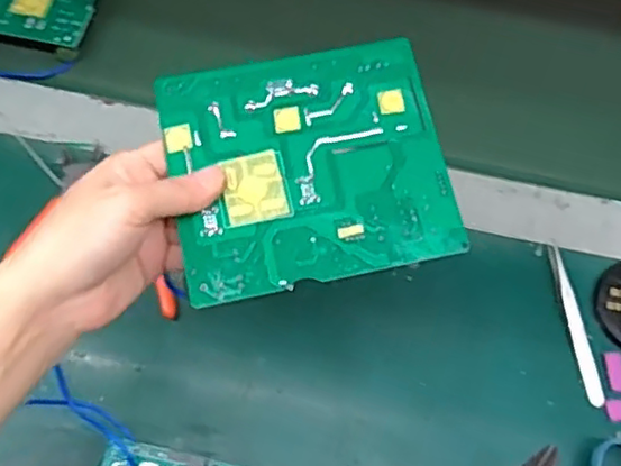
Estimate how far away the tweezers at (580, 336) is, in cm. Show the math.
Opposite edges: (550, 244), (600, 408)
Physical size parallel to the image plane ≈ 11.9 cm
Size in the image = √((600 − 550)² + (408 − 244)²) = 171 px
Focal length ≈ 720 px
Distance = focal length × physical size ÷ size in the image = 720 × 11.9 ÷ 171 = 50.1 cm
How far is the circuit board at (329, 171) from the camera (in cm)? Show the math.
Opposite edges: (177, 221), (446, 167)
Physical size parallel to the image plane ≈ 13.3 cm
Size in the image = √((446 − 177)² + (221 − 167)²) = 274 px
Distance = focal length × physical size ÷ size in the image = 720 × 13.3 ÷ 274 = 34.9 cm
